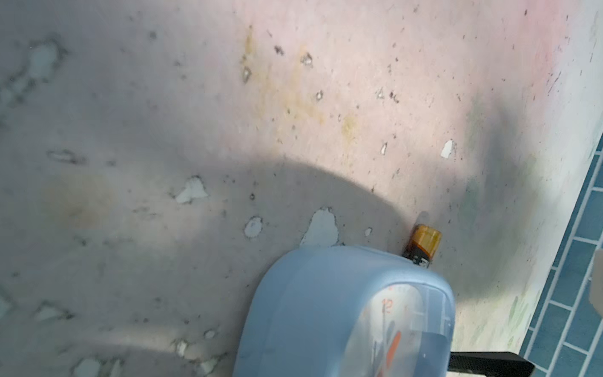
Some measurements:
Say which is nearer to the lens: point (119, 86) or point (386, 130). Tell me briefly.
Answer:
Point (119, 86).
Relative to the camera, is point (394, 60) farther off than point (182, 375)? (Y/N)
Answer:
Y
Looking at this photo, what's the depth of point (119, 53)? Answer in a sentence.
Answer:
The camera is 6.8 centimetres from point (119, 53).
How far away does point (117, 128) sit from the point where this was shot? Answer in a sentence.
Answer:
The depth is 6.9 centimetres.
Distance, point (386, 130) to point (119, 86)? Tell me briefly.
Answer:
Around 10.0 centimetres, point to point.
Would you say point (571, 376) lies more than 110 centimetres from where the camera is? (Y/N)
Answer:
N
